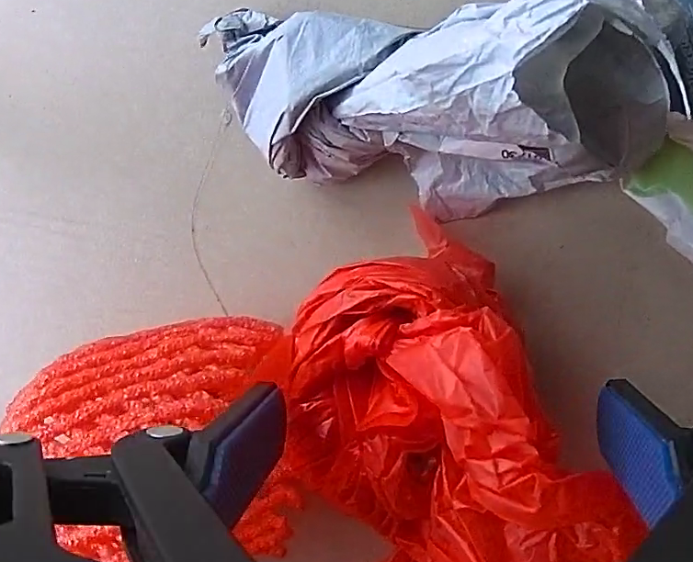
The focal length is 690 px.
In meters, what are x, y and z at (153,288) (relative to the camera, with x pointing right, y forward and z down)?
(-0.059, 0.205, 0.003)

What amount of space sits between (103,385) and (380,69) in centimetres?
9.5

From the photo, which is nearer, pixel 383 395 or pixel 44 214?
pixel 383 395

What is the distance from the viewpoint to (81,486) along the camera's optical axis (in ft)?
0.31

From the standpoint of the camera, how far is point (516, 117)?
0.12m

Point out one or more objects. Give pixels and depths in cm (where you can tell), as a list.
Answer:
- orange mesh net (145, 381)
- crumpled orange plastic bag (430, 400): 13.9 cm
- twisted grey bag (449, 88): 12.8 cm

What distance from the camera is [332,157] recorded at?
17.5cm

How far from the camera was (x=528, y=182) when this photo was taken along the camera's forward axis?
164mm

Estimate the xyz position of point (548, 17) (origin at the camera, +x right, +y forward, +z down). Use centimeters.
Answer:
(3.5, 11.2, -4.7)

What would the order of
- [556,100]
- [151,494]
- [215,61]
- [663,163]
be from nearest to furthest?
[151,494] < [556,100] < [663,163] < [215,61]

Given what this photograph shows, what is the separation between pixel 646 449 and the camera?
4.16 inches

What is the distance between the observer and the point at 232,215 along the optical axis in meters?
0.20

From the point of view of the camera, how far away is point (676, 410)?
0.16 meters

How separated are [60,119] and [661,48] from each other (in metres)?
0.19

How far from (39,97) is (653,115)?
200 mm

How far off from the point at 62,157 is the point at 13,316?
0.06 metres

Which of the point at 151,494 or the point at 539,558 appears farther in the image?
the point at 539,558

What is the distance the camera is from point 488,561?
0.417 ft
